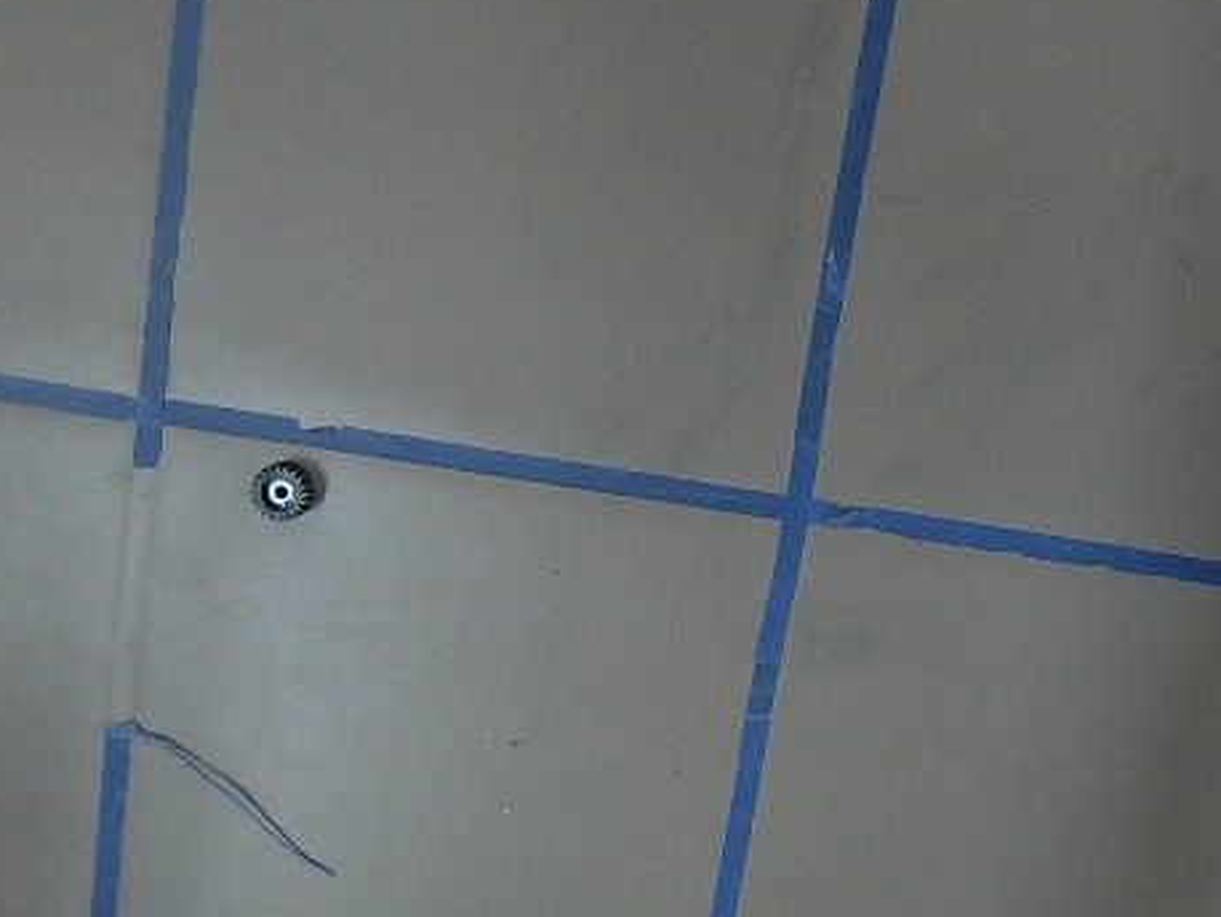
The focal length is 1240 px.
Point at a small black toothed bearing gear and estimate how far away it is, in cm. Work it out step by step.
Pixel: (286, 489)
Endpoints: (257, 508), (314, 470)
Apparent size = sqrt((314 - 257)^2 + (508 - 470)^2) = 69 px
Actual size ≈ 2.6 cm
Distance from the camera = focal length * actual size / apparent size = 1240 * 2.6 / 69 = 46.7 cm
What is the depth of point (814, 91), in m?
0.451
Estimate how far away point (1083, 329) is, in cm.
47.0
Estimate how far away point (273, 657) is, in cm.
48.2
